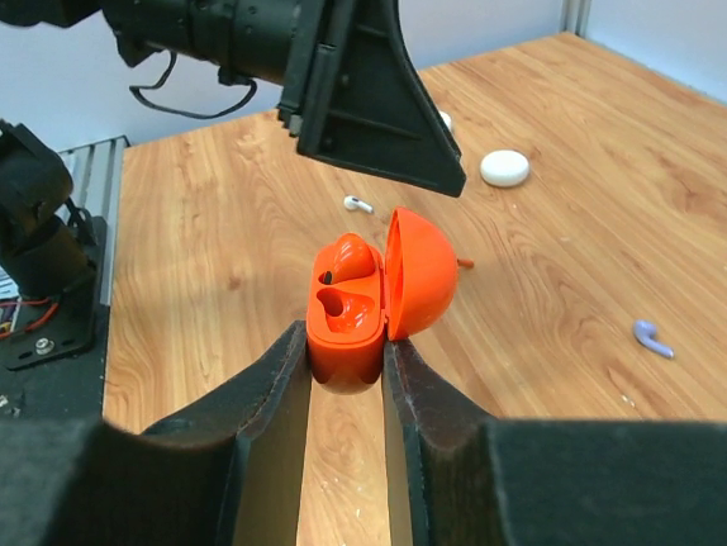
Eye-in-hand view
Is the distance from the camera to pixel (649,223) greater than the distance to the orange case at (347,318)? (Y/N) Y
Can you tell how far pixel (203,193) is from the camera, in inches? 22.7
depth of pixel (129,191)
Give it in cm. 59.9
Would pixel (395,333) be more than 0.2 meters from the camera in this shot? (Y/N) N
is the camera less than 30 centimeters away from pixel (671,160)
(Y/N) N
